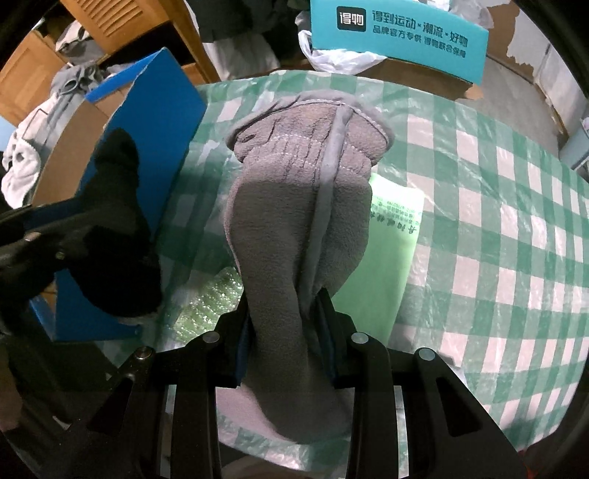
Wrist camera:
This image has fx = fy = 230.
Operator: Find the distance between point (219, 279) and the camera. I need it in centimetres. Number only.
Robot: 17.9
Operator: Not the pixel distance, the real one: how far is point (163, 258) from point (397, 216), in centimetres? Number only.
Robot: 22.8
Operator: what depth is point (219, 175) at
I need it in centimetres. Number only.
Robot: 19.9
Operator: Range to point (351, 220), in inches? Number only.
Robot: 4.0
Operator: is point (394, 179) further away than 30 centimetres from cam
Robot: no
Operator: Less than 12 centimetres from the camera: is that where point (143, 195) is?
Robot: no
